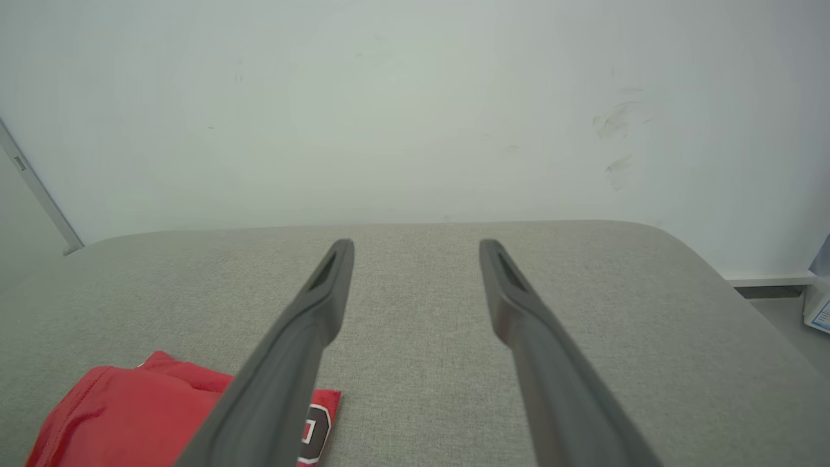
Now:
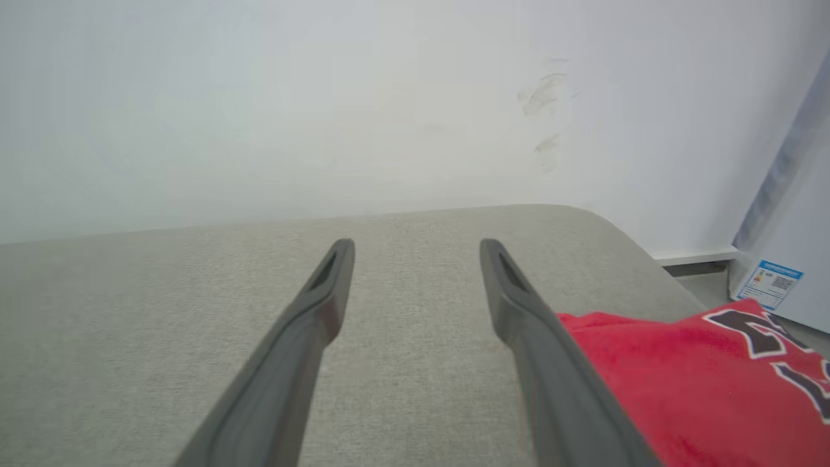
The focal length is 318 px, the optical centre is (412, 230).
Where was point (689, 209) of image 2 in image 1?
[763, 232]
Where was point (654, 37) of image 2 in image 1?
[729, 68]
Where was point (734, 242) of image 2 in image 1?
[811, 267]
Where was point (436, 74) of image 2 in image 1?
[518, 102]
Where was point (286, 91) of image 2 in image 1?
[387, 116]
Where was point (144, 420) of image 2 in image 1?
[327, 358]
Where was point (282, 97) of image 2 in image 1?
[383, 121]
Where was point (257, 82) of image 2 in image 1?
[365, 108]
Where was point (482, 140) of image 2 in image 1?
[555, 159]
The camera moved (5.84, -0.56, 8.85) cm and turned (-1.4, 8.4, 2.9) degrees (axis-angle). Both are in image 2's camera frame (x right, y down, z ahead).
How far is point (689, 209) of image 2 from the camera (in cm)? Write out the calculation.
Same point in image 1: (763, 232)
Lens distortion: too large to triangulate
Estimated depth ≈ 68.3 cm
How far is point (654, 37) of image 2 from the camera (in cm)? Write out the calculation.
Same point in image 1: (729, 68)
Lens distortion: too large to triangulate
Estimated depth ≈ 51.1 cm
